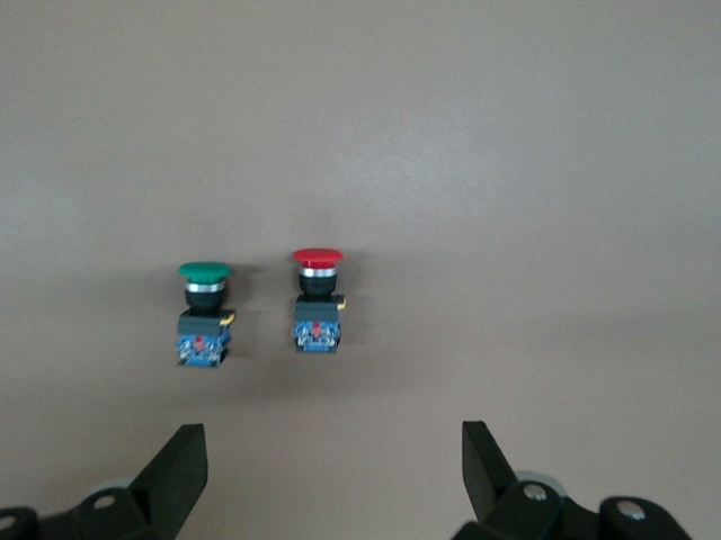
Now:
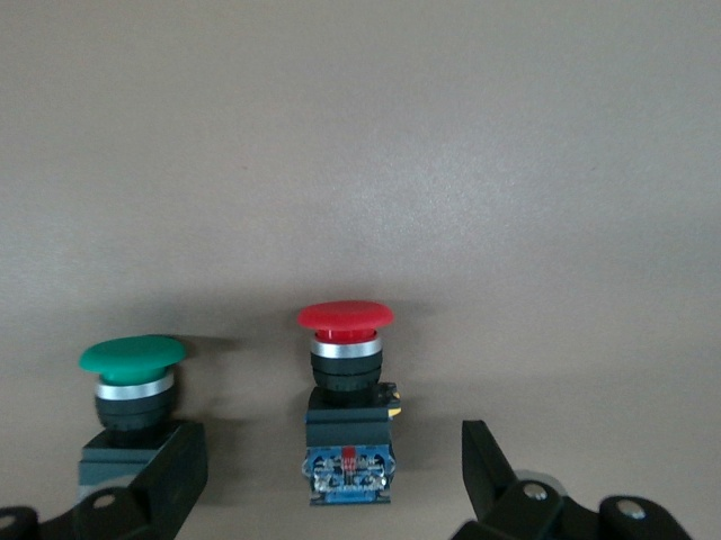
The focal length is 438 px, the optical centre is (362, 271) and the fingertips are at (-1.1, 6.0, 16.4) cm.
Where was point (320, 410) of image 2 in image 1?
[302, 302]
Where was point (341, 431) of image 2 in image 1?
[312, 314]
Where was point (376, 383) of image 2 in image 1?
[333, 291]
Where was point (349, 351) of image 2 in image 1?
[319, 273]
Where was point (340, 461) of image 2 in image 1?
[311, 329]
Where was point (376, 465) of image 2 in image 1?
[330, 332]
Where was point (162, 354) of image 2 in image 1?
[220, 270]
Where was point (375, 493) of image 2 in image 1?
[329, 347]
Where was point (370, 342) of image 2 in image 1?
[330, 269]
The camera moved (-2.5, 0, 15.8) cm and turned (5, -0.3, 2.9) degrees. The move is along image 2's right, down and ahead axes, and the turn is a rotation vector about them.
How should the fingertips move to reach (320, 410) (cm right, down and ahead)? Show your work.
Match in image 1: (302, 302)
Lens distortion: small
With the camera's turn undone = (302, 302) rotated by (-5, 0.3, -2.9) degrees = (306, 344)
Shift in y = 344 - 410 = -66 px
Pixels from centre = 344 - 271 = 73 px
Depth = (focal length * move down - pixels from centre * move ahead) / shift = (438 * 0 - 73 * 15.8) / (-66) = (0 - 1153.4) / (-66) = -1153.4 / (-66) = 17.5 cm
Right of the camera = (x - centre x) * depth / focal length = (320 - 362) * 17.5 / 438 = -1.7 cm
Down from the camera = (y - centre y) * depth / focal length = (410 - 271) * 17.5 / 438 = 5.6 cm
Offset = (right, down, depth) - fingertips = (-1.7, 5.6, 17.5) - (-1.1, 6.0, 16.4) = (-0.6, -0.4, 1.1) cm
Between the fingers? maybe
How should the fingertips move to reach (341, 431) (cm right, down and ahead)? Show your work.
Match in image 1: (312, 314)
Lens distortion: small
With the camera's turn undone = (312, 314) rotated by (-5, 0.3, -2.9) degrees = (317, 355)
Shift in y = 355 - 431 = -76 px
Pixels from centre = 355 - 271 = 84 px
Depth = (focal length * move down - pixels from centre * move ahead) / shift = (438 * 0 - 84 * 15.8) / (-76) = (0 - 1327.2) / (-76) = -1327.2 / (-76) = 17.5 cm
Right of the camera = (x - centre x) * depth / focal length = (341 - 362) * 17.5 / 438 = -0.8 cm
Down from the camera = (y - centre y) * depth / focal length = (431 - 271) * 17.5 / 438 = 6.4 cm
Offset = (right, down, depth) - fingertips = (-0.8, 6.4, 17.5) - (-1.1, 6.0, 16.4) = (0.3, 0.4, 1.1) cm
Between the fingers? maybe
